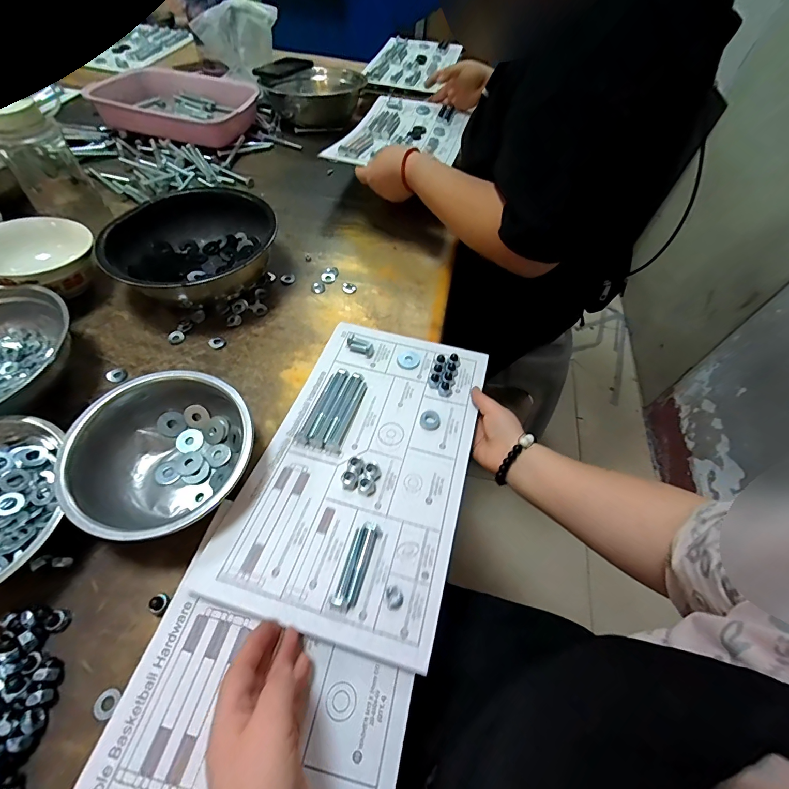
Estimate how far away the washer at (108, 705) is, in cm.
31.1
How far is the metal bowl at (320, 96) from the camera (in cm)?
93.9
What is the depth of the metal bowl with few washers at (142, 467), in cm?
39.9
